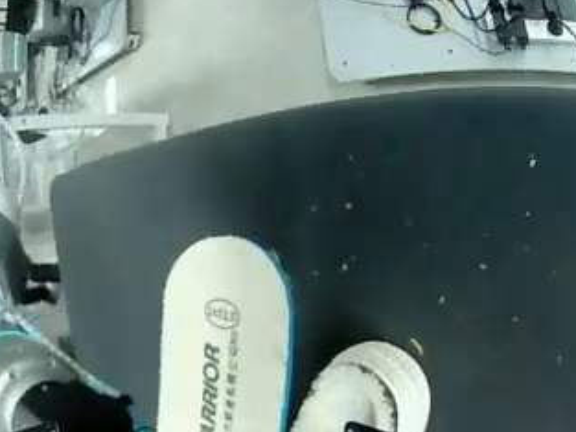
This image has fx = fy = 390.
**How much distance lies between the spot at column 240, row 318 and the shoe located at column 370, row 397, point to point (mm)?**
114

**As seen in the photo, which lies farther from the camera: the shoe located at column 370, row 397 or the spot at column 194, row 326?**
shoe located at column 370, row 397

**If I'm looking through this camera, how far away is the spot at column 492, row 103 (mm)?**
195

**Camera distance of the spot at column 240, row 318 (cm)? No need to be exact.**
14

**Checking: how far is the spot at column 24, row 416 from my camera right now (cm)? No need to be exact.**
19

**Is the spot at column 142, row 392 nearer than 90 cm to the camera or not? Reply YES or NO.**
YES

